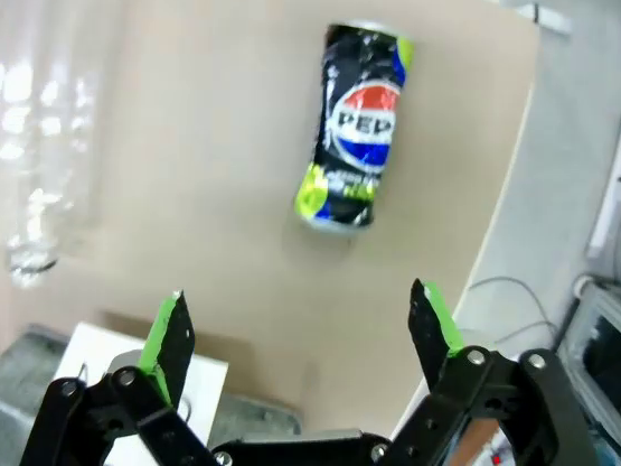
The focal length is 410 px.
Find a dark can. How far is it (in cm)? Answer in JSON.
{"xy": [367, 57], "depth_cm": 20.4}
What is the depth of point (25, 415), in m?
0.231
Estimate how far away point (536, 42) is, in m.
0.228
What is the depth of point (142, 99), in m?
0.263
